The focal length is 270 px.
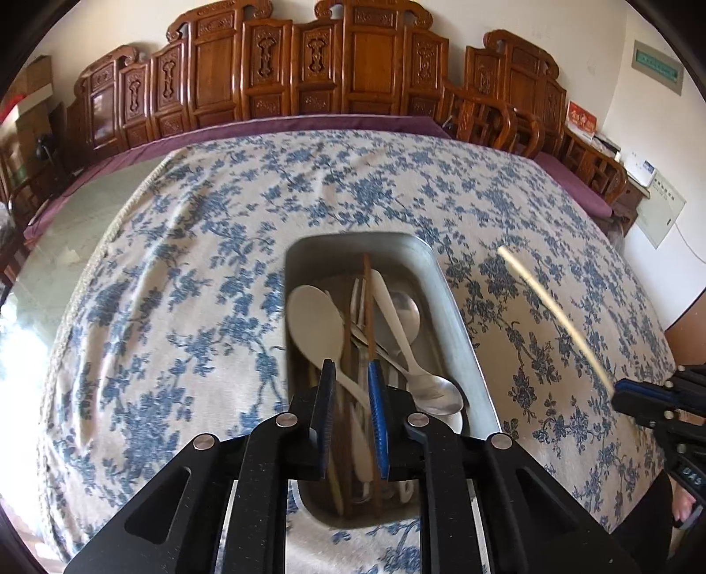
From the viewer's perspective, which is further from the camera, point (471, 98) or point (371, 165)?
point (471, 98)

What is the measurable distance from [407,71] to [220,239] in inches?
46.47

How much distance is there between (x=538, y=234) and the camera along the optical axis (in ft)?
1.16

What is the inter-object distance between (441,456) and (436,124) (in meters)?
1.25

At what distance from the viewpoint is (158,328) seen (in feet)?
0.70

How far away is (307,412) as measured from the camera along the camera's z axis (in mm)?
86

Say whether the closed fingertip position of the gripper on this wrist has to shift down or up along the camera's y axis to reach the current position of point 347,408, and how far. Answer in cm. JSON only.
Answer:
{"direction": "down", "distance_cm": 4.2}

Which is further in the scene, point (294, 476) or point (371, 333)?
point (371, 333)

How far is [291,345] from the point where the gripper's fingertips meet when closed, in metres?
0.06

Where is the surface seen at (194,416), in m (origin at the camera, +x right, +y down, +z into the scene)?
(-0.124, 0.091, 0.173)

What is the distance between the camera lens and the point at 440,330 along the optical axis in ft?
0.71

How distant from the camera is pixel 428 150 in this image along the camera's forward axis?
1.631ft

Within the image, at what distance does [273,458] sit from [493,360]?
0.717 ft

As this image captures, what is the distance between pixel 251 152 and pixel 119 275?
33.1 cm

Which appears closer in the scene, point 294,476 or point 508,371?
point 294,476

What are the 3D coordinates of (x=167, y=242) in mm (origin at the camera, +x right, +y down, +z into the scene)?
(-229, -72, 275)

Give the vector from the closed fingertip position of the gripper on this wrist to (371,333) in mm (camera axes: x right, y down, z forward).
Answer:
(16, -8, 90)

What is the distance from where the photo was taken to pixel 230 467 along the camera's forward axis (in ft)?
0.21

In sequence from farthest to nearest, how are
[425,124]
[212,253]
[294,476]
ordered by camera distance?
1. [425,124]
2. [212,253]
3. [294,476]

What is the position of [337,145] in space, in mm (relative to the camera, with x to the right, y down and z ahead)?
(-29, -303, 472)

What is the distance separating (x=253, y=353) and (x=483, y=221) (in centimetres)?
34.4

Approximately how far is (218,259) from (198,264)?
2.5cm

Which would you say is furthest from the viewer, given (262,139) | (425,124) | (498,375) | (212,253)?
(425,124)

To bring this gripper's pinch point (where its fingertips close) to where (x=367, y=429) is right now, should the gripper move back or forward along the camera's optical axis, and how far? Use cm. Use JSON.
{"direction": "forward", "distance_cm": 4.4}

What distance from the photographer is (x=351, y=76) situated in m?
0.88

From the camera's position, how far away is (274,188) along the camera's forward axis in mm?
361

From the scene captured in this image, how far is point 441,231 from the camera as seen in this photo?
0.33 meters
